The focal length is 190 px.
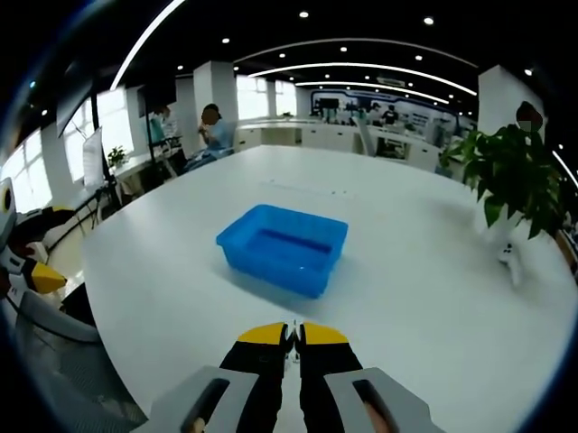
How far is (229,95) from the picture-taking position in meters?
3.28

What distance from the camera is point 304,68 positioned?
3.99 meters

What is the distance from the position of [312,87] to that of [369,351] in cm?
682.7

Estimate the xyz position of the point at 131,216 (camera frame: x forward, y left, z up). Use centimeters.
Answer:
(45.5, 51.6, 4.1)

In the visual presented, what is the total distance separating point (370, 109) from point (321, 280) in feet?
18.99

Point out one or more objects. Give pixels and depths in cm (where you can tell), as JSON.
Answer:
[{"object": "container", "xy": [283, 246], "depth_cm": 32.3}, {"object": "plant", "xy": [515, 180]}]

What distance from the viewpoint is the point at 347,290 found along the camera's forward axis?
24.8 cm

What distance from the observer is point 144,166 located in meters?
1.52

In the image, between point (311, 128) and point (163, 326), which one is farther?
point (311, 128)

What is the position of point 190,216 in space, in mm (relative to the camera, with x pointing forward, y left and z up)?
(431, 254, 34)

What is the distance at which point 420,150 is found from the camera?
74.24 inches

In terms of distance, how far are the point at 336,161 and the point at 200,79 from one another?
395.3 centimetres

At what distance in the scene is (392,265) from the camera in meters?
0.28

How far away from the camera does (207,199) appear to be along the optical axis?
0.50 metres

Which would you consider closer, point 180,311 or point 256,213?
point 180,311

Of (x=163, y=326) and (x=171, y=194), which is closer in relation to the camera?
(x=163, y=326)

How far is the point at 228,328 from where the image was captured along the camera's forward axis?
0.20 meters

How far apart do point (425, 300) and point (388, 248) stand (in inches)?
4.88
